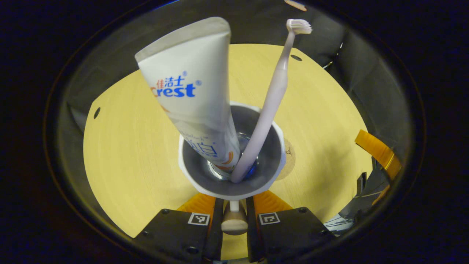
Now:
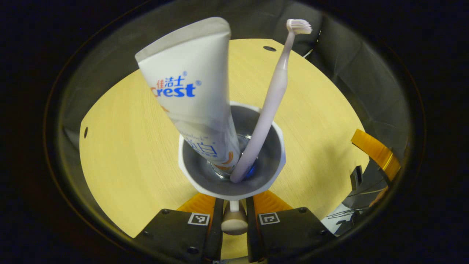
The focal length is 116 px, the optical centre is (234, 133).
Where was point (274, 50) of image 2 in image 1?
[300, 59]
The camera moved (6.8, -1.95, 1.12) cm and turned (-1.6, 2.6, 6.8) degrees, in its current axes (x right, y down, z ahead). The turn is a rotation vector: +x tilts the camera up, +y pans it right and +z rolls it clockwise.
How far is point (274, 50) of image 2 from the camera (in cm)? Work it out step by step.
Match in image 1: (300, 59)
Lens distortion: too large to triangulate
Depth ≈ 35.0 cm
